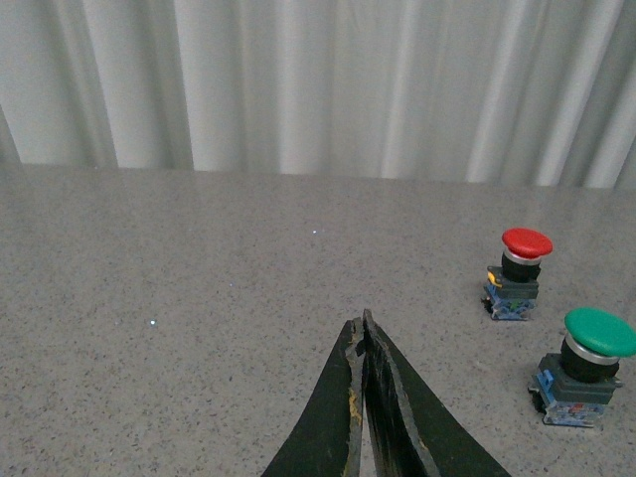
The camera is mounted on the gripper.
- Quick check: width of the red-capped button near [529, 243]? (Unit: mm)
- Just about 36 millimetres.
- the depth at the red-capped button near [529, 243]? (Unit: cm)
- It's roughly 31.5 centimetres from the lens.
